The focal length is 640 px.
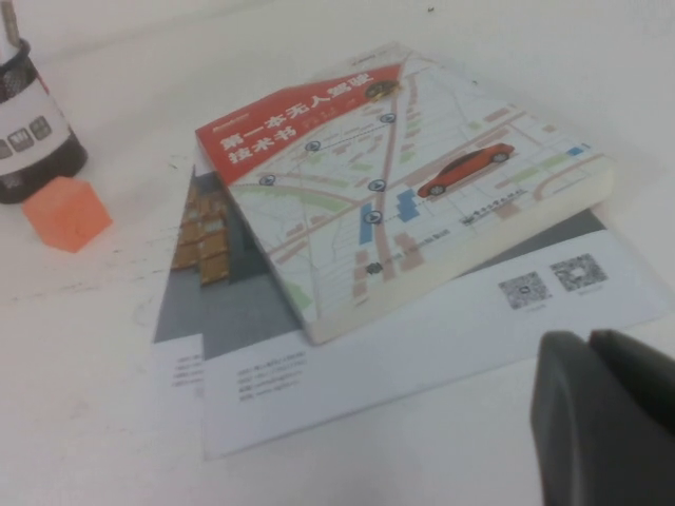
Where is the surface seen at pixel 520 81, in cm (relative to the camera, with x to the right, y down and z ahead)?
(13.3, -12.4, 44.4)

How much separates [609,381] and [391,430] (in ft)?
0.588

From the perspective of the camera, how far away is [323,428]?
0.894 feet

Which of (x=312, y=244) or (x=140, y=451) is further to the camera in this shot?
(x=312, y=244)

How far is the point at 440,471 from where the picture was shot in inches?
9.64

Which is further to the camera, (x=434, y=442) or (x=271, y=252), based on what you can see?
(x=271, y=252)

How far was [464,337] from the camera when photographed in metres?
0.289

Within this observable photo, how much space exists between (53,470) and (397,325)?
172 millimetres

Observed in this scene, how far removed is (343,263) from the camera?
0.321 m

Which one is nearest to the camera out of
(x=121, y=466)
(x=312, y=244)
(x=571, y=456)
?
(x=571, y=456)

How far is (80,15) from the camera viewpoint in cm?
72.8

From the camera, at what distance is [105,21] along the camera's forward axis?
0.733 m

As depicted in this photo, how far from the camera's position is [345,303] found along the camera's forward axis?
0.300 m

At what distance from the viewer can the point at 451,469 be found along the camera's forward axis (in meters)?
0.244

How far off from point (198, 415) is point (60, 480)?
67mm

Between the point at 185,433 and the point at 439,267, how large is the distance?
0.142m

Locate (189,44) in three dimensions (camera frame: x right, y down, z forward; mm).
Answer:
(-147, -227, 676)

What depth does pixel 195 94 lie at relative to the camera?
1.890 ft

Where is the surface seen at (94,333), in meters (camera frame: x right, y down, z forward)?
(-0.132, 0.042, 0.360)

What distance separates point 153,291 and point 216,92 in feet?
0.831

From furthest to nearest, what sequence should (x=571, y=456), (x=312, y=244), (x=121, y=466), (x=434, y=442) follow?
(x=312, y=244) → (x=121, y=466) → (x=434, y=442) → (x=571, y=456)

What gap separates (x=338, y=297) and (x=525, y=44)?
0.290 metres

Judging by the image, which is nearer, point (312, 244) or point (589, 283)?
point (589, 283)
